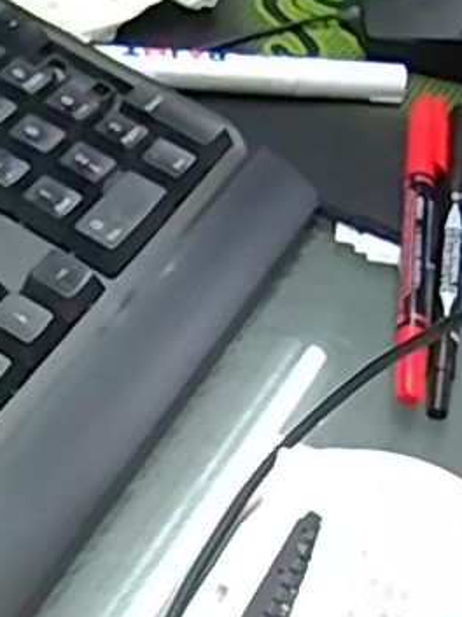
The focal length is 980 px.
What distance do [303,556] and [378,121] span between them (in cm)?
20.4

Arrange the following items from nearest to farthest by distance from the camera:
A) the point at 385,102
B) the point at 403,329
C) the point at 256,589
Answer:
the point at 256,589 < the point at 403,329 < the point at 385,102

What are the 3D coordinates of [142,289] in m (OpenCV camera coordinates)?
(-0.027, -0.006, 0.298)

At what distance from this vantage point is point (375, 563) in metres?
0.239

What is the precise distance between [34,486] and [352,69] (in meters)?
0.215

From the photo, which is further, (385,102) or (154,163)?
(385,102)

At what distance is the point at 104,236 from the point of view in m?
0.293

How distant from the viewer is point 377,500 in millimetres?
249

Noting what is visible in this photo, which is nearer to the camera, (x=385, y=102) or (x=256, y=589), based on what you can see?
(x=256, y=589)

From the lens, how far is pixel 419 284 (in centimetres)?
32.0

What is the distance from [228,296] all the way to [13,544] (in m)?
0.106

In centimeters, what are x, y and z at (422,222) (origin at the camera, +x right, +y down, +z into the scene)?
(6.5, -2.9, 33.8)

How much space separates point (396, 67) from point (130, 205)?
14.2cm

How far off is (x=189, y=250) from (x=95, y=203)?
0.034 metres

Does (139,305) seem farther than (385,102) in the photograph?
No

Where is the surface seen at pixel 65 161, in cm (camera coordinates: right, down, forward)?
(-5.2, -4.6, 30.8)

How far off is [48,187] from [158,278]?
4.4 centimetres

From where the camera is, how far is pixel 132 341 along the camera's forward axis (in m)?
0.290

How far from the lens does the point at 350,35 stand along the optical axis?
421 mm

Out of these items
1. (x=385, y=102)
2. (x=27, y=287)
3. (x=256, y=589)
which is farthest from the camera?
(x=385, y=102)

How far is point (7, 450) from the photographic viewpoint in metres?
0.258

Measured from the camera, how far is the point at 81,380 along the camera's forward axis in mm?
276

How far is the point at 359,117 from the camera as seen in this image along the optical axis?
1.280 ft
